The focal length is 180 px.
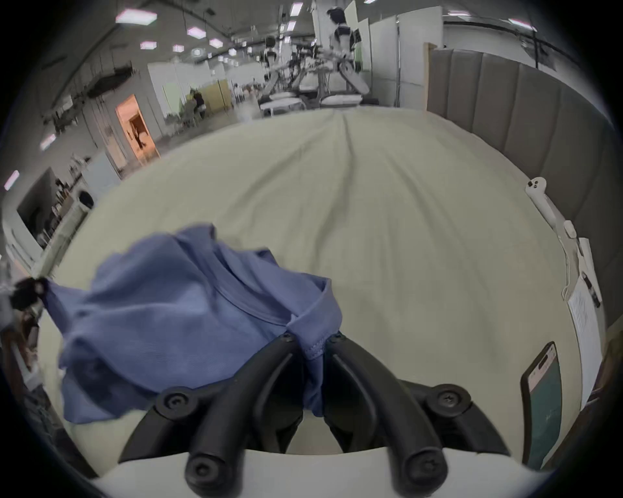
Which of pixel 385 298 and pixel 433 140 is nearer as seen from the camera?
pixel 385 298

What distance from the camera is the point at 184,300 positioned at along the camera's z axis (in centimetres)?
18.6

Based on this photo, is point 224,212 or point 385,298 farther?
point 224,212

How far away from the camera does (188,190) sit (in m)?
0.30

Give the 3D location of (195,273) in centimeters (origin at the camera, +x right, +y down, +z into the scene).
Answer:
(-14.3, 2.9, 19.9)

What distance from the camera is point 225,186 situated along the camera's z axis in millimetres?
276

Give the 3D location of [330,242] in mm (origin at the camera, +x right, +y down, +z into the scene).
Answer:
(18, -7, 178)

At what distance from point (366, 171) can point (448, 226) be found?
0.466ft

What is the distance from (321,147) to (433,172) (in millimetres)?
209

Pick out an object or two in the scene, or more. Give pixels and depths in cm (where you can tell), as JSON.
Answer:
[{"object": "shirt", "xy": [174, 303], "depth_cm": 18.5}, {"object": "phone", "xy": [542, 405]}, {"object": "white controller", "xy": [540, 199]}]

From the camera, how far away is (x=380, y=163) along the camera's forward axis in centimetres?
26.4

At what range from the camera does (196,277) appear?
19.8cm

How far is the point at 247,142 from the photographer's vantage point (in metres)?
0.42

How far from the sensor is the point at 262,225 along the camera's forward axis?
0.672 ft

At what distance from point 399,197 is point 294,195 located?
134mm

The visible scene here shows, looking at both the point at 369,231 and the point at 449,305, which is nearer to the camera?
the point at 449,305

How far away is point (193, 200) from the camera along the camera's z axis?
0.883 ft

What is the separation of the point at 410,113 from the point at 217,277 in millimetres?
850
